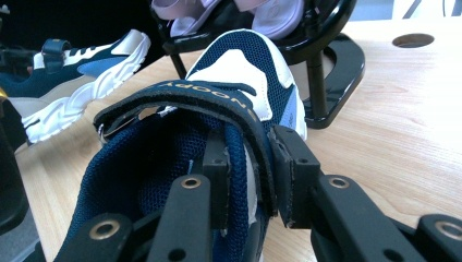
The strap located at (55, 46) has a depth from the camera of 306 millimetres.
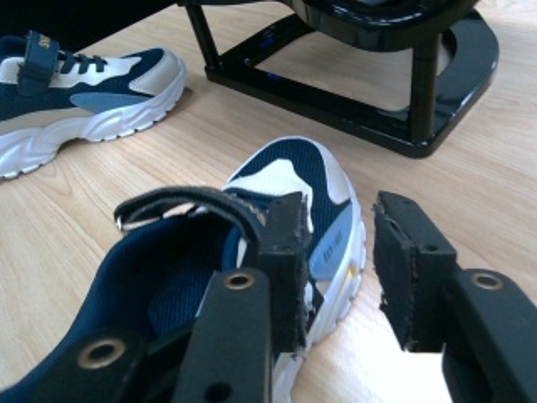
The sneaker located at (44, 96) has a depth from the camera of 310 millimetres.
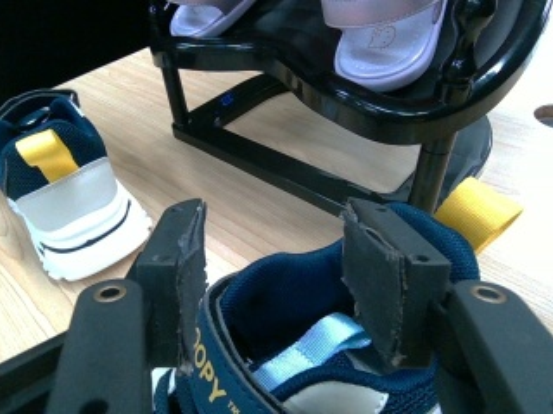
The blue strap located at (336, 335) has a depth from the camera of 157 millimetres.
